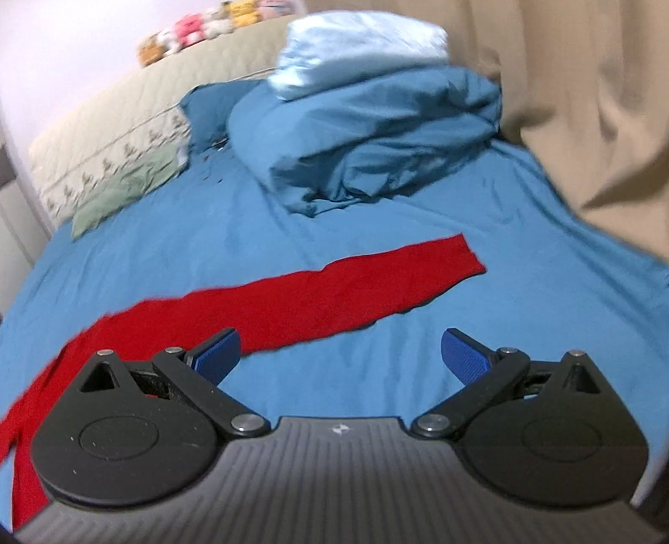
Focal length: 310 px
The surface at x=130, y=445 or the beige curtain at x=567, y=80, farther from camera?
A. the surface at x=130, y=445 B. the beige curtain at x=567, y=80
B
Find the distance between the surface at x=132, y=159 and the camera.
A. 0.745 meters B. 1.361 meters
B
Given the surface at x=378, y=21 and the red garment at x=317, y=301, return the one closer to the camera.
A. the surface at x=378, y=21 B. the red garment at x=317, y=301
B
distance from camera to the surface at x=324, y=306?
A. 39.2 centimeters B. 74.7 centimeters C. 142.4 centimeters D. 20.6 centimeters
A
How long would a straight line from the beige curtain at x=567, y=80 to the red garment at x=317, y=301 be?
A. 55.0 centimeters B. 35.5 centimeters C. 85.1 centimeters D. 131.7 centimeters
A
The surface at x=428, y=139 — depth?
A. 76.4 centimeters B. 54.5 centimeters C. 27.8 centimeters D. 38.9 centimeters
B
